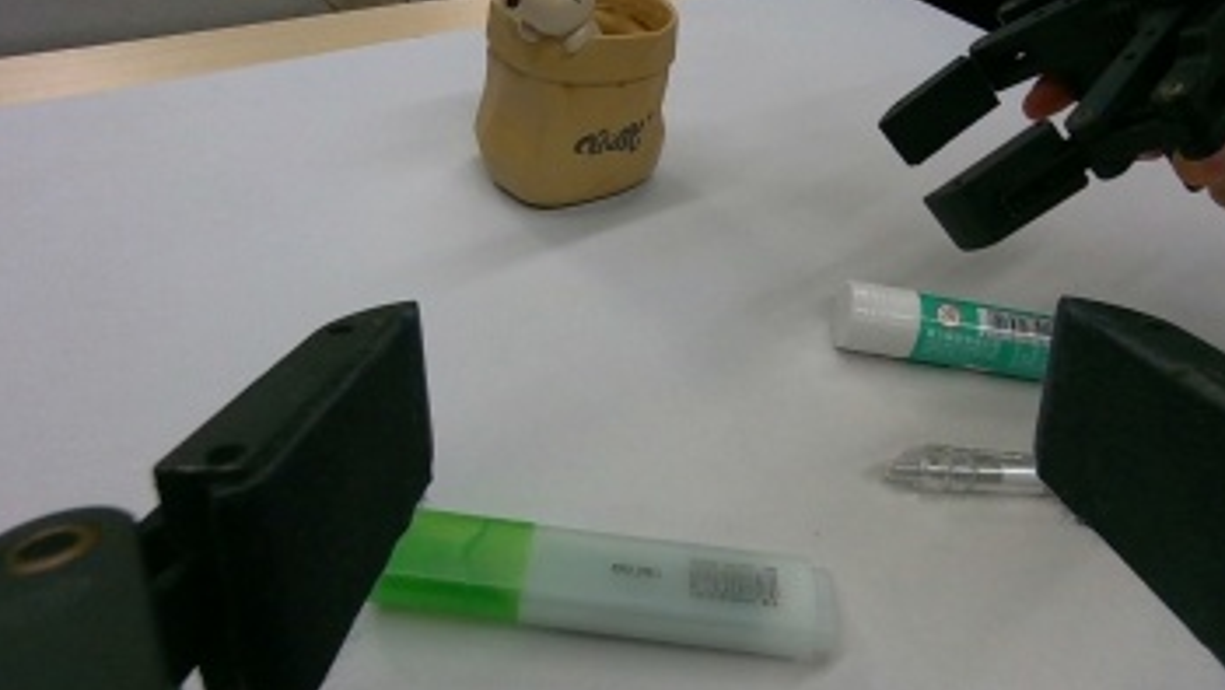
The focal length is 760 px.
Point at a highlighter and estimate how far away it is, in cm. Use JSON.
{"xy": [509, 572], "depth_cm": 18.9}
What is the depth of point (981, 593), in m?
0.22
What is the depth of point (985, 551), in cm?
23.1
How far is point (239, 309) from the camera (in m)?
0.26
